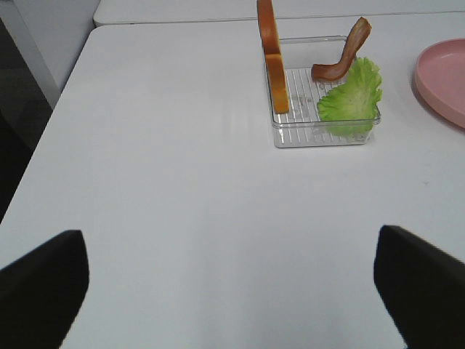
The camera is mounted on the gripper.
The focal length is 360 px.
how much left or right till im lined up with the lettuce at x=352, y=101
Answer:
17.6 centimeters to the right
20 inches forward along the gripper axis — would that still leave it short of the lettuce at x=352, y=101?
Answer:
No
